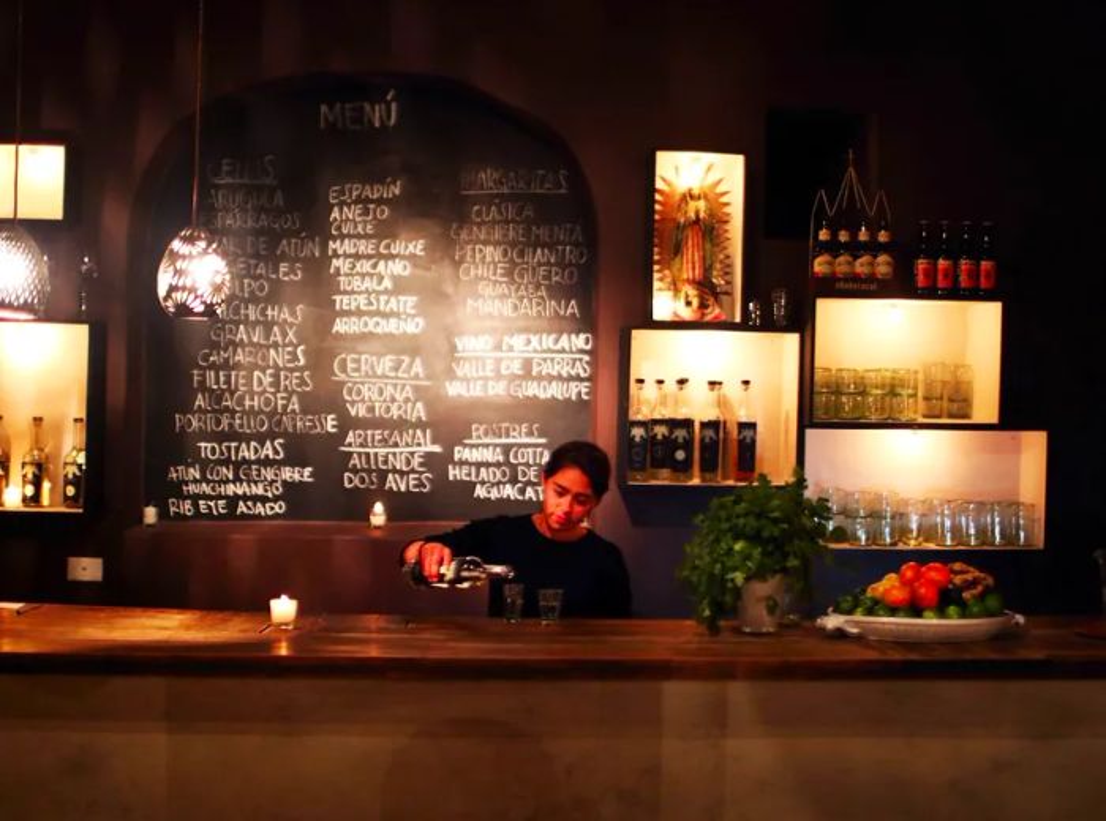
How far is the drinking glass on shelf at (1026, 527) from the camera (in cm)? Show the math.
Opposite edges: (1026, 502), (1026, 547)
Physical size ≈ 17.8 cm
Size in pixels = 547 - 502 = 45 px
Focal length ≈ 1220 px
Depth = focal length · physical size / size in pixels = 1220 · 17.8 / 45 = 482.6 cm
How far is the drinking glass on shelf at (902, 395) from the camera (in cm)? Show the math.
Opposite edges: (906, 368), (903, 422)
Physical size ≈ 20.6 cm
Size in pixels = √((906 - 903)² + (422 - 368)²) = 54 px
Depth = focal length · physical size / size in pixels = 1220 · 20.6 / 54 = 465.4 cm
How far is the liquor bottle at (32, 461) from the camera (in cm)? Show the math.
Opposite edges: (34, 416), (34, 507)
Physical size ≈ 34.3 cm
Size in pixels = 507 - 416 = 91 px
Depth = focal length · physical size / size in pixels = 1220 · 34.3 / 91 = 459.8 cm
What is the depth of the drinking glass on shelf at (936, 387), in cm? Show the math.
Opposite edges: (935, 362), (932, 419)
Physical size ≈ 22.0 cm
Size in pixels = √((935 - 932)² + (419 - 362)²) = 57 px
Depth = focal length · physical size / size in pixels = 1220 · 22.0 / 57 = 470.9 cm
